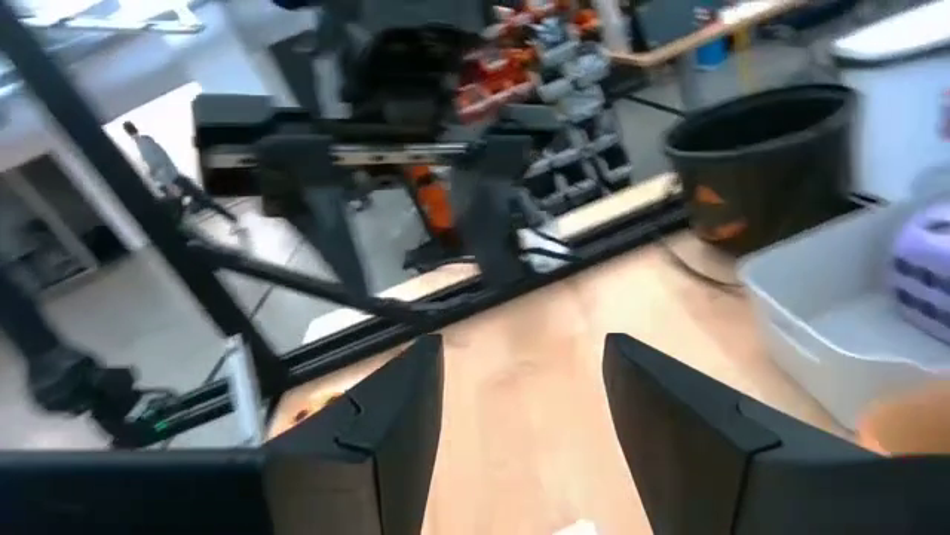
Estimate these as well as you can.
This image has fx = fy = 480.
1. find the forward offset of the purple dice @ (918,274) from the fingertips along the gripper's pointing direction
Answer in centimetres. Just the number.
21.9
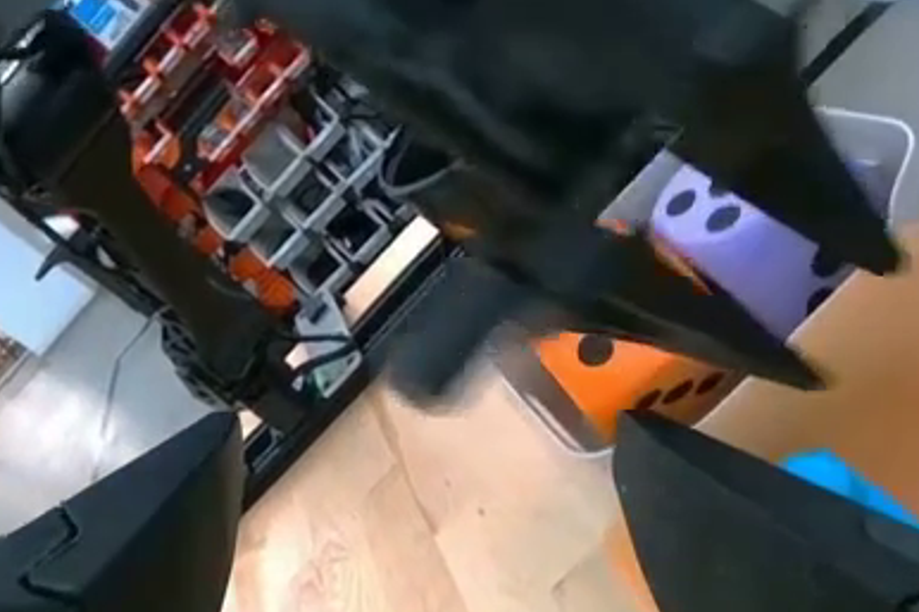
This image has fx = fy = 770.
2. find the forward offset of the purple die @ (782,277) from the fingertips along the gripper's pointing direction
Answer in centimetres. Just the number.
22.7
